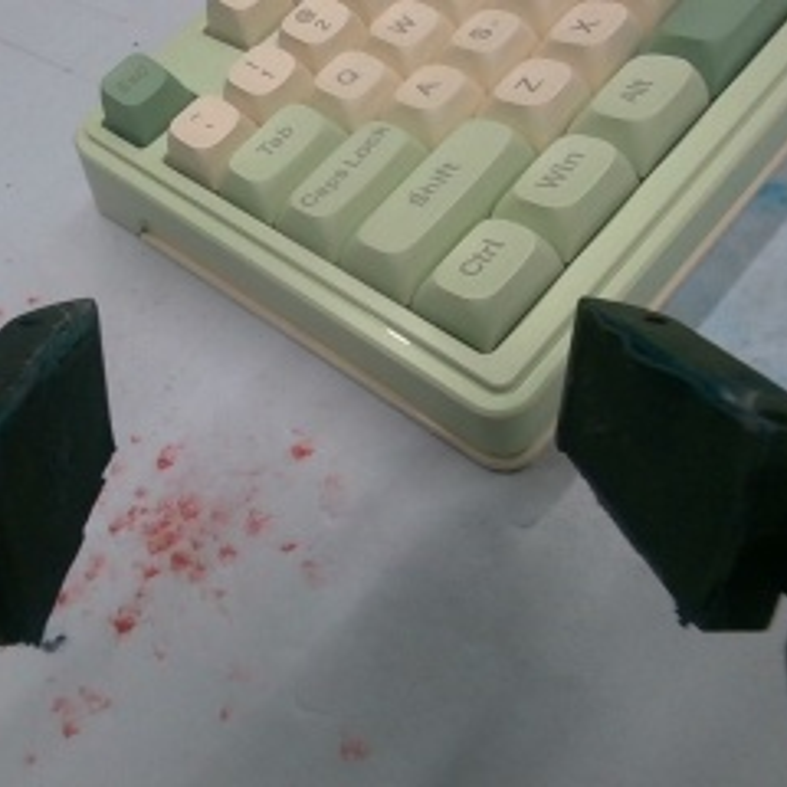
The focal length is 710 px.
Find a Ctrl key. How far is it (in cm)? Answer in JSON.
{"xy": [486, 267], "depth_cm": 12.4}
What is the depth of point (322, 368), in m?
0.16
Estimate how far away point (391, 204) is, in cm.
13.7
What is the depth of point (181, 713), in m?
0.13
